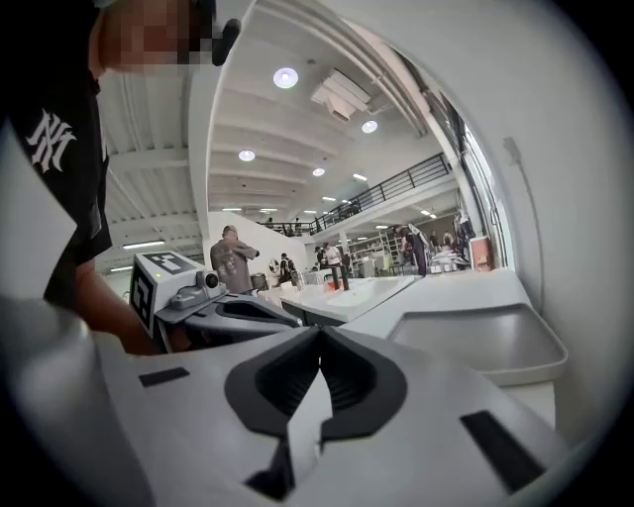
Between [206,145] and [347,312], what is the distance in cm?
228.1

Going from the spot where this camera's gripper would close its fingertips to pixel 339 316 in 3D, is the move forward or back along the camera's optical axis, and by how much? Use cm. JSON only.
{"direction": "forward", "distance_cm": 48.7}

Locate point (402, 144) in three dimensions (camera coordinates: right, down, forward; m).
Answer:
(3.275, -4.347, 4.613)

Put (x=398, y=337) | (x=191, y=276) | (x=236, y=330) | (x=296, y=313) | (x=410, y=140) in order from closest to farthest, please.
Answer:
(x=236, y=330)
(x=191, y=276)
(x=398, y=337)
(x=296, y=313)
(x=410, y=140)

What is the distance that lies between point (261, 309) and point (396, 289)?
84.9cm

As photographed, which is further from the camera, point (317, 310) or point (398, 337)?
point (317, 310)

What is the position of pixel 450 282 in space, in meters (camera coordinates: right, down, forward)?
(0.733, 0.158, 0.670)

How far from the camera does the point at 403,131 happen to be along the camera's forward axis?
4374 mm

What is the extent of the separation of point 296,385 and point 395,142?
7.16 m

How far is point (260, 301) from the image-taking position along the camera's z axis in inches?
6.75

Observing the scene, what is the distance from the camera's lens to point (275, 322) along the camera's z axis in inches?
5.39

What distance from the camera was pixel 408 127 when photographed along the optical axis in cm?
421.9

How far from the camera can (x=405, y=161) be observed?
189.24 inches

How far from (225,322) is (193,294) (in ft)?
0.18

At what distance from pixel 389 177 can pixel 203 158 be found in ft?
20.02

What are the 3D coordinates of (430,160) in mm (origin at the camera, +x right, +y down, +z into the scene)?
(4170, -3522, 4279)

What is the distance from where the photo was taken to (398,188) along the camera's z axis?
17.355 feet

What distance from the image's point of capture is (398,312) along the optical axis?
535 mm

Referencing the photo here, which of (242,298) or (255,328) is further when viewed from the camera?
(242,298)

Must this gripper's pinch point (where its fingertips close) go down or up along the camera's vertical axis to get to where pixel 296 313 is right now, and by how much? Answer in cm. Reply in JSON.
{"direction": "down", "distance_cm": 35.3}

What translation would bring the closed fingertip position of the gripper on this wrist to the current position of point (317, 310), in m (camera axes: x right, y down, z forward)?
(-0.002, 0.228, 0.615)

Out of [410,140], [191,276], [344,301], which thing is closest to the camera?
[191,276]

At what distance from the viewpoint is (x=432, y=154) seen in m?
4.14

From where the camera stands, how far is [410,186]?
5.02 meters

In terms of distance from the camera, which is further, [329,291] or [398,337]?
[329,291]

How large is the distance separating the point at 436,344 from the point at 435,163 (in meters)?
6.74

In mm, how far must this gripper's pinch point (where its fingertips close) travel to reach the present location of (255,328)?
54
